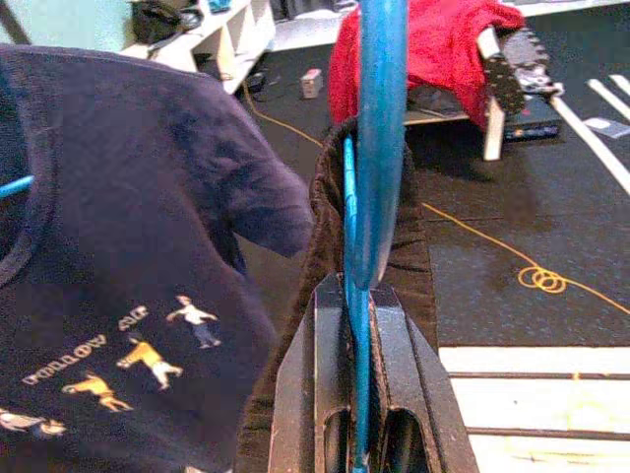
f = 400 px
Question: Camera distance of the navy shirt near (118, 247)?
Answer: roughly 12.1 inches

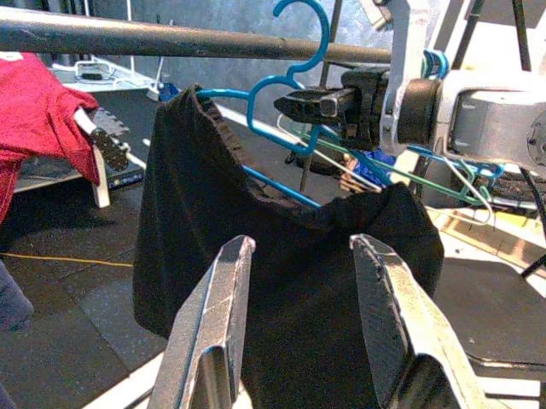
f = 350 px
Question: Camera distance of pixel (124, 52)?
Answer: roughly 7.9 inches

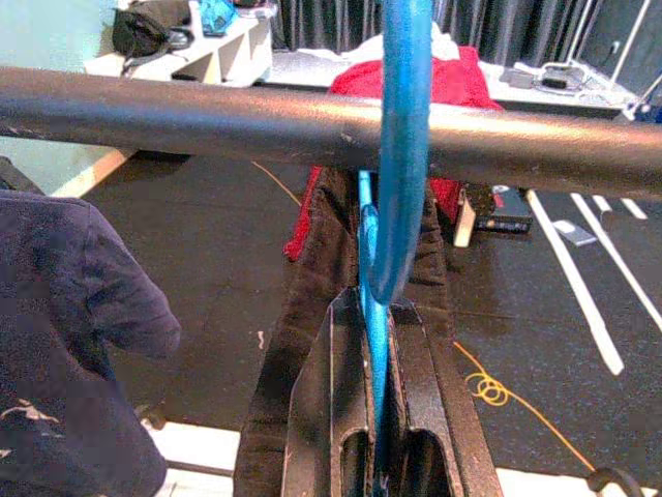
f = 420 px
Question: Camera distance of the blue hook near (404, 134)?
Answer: roughly 2.3 inches

